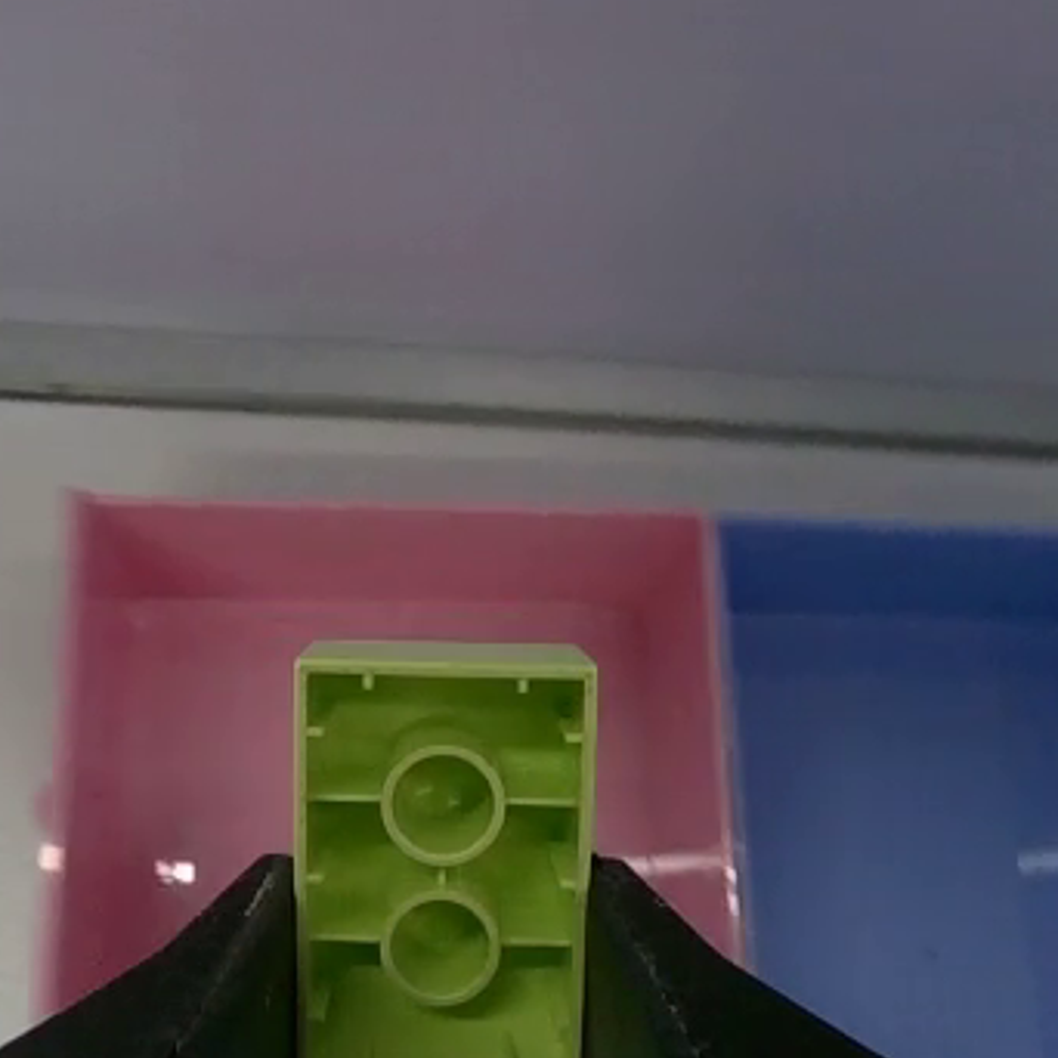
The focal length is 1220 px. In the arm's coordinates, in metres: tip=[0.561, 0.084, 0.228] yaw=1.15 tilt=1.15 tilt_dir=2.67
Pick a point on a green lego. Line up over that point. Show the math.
Green lego: pixel (443, 756)
Spot straight below the gripper: (438, 883)
Error right in the image ≈ -0.002 m
Error up in the image ≈ 0.010 m
Image right, in the arm's axes = (cos(yaw), sin(yaw)) = (cos(1.15), sin(1.15)) = (0.408, 0.913)
Image up, in the arm's axes = (-sin(yaw), cos(yaw)) = (-0.913, 0.408)
Move = error right · image right + error up · image up = -0.002 · (0.408, 0.913) + 0.010 · (-0.913, 0.408) = (-0.010, 0.002) m
Target = tip + move = (0.561, 0.084) + (-0.010, 0.002) = (0.551, 0.086) m
Distance to move = √((-0.010)² + 0.002²) = 0.010 m
Lined up before moving (within 0.02 m)? 0.010 < 0.02, so yes
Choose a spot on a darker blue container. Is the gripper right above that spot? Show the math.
Darker blue container: pixel (1044, 833)
Spot straight below the gripper: (438, 883)
Error right in the image ≈ 0.215 m
Error up in the image ≈ 0.051 m
Image right, in the arm's axes = (cos(yaw), sin(yaw)) = (cos(1.15), sin(1.15)) = (0.408, 0.913)
Image up, in the arm's axes = (-sin(yaw), cos(yaw)) = (-0.913, 0.408)
Move = error right · image right + error up · image up = 0.215 · (0.408, 0.913) + 0.051 · (-0.913, 0.408) = (0.041, 0.217) m
Target = tip + move = (0.561, 0.084) + (0.041, 0.217) = (0.602, 0.301) m
Distance to move = √(0.041² + 0.217²) = 0.221 m
Lined up (within 0.02 m)? 0.221 ≥ 0.02, so no
